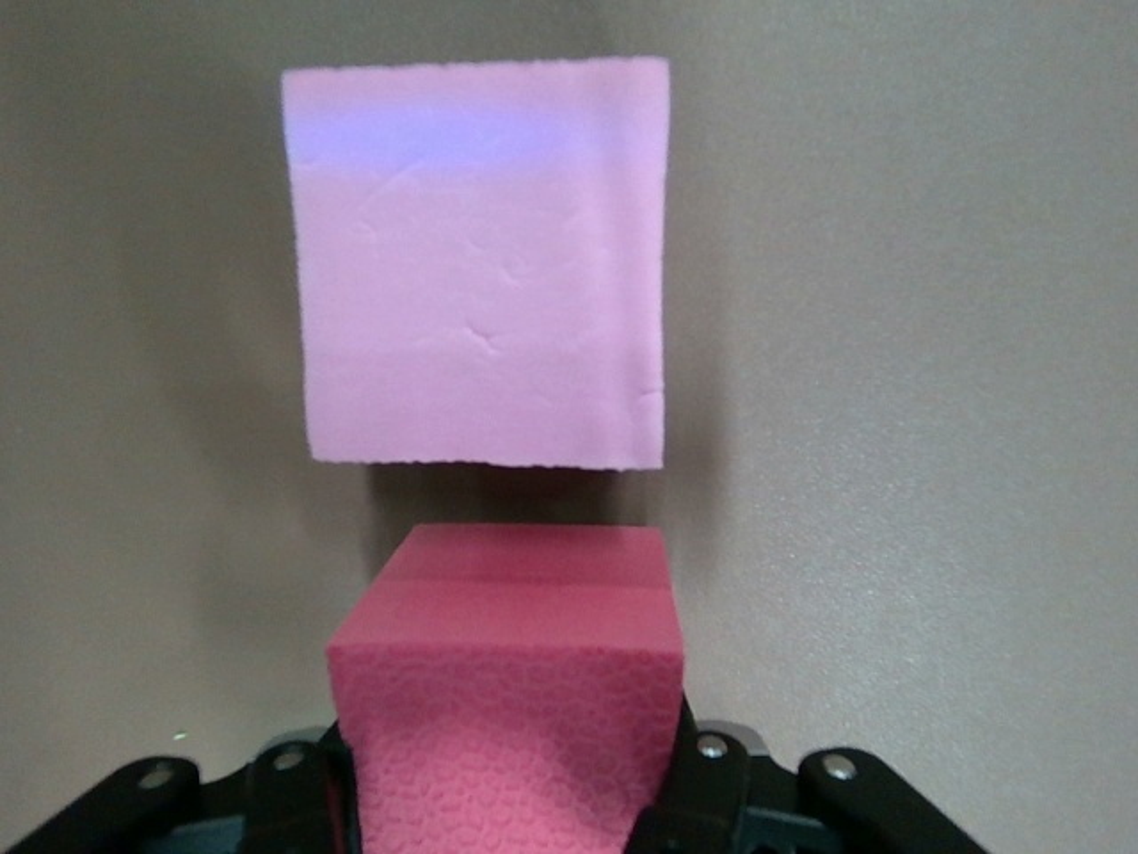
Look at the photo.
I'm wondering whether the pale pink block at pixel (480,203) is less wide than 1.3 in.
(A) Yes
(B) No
(B) No
